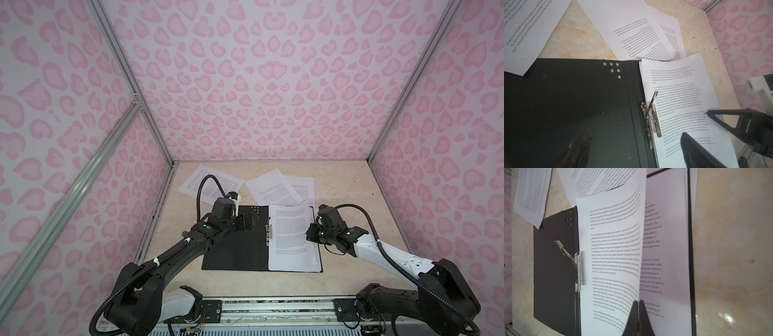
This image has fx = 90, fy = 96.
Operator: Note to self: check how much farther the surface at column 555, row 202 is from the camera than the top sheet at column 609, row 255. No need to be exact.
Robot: Along the depth axis, the surface at column 555, row 202 lies beyond the top sheet at column 609, row 255 by 0.10 meters.
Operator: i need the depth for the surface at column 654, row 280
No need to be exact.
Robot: The camera sees the surface at column 654, row 280 at a depth of 0.14 meters.
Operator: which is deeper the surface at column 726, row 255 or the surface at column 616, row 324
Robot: Between the surface at column 616, row 324 and the surface at column 726, row 255, the one that lies farther from the camera is the surface at column 616, row 324.
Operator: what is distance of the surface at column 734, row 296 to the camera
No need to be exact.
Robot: The z-distance from the camera to the surface at column 734, row 296 is 0.11 meters.
